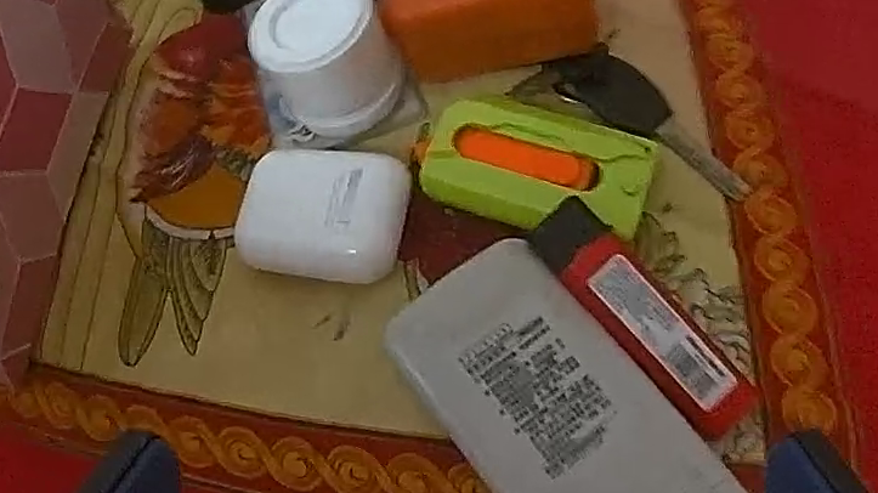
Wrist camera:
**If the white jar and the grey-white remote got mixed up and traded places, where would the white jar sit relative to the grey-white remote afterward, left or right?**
right

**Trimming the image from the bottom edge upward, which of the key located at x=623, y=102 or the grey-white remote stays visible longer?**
the key

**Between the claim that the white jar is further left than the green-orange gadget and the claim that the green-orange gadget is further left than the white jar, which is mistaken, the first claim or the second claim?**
the second claim

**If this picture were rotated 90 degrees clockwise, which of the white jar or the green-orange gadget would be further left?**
the green-orange gadget

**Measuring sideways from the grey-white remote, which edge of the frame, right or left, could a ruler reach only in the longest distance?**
left

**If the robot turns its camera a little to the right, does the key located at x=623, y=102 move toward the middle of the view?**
yes

